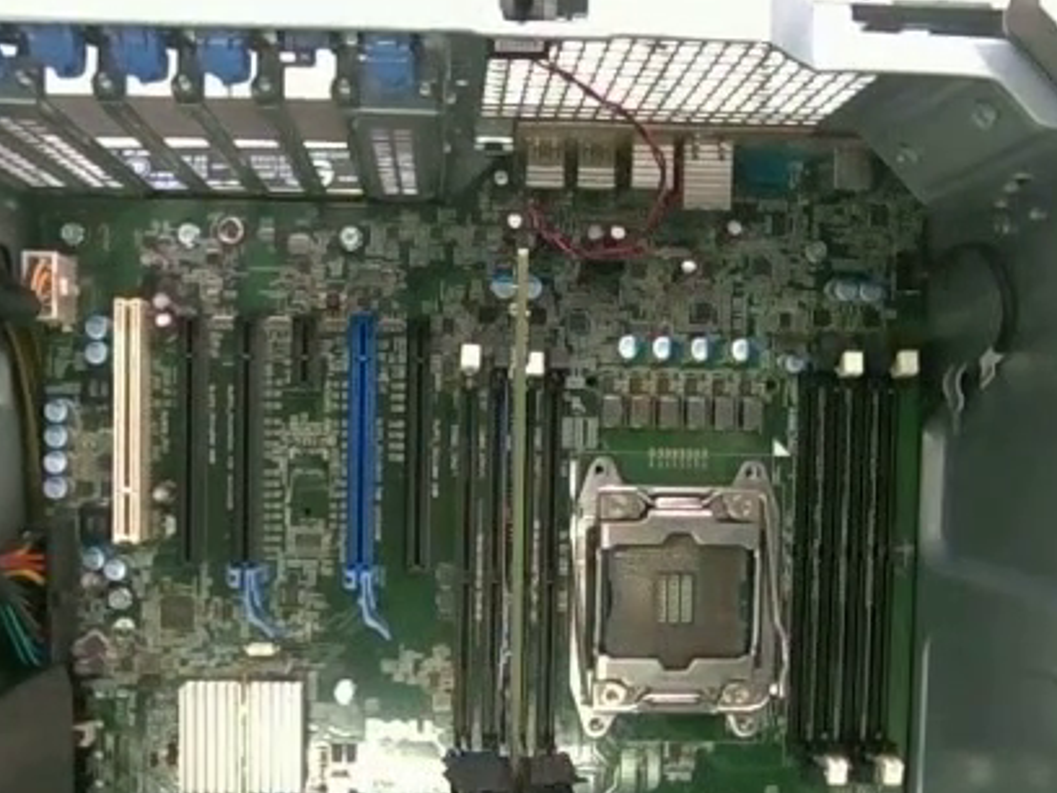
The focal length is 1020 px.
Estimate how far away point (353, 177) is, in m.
0.337
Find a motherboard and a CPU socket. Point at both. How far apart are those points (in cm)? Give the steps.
Motherboard: pixel (423, 483), depth ~ 36.4 cm
CPU socket: pixel (674, 597), depth ~ 37.5 cm
Gap across the image ~ 10.1 cm
Depth gap = 37.5 - 36.4 = 1.1 cm
Straight-line distance = sqrt(gap across the image**2 + depth gap**2) = sqrt(10.1**2 + 1.1**2) = 10.2 cm
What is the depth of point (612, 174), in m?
0.355
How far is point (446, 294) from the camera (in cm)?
37.1
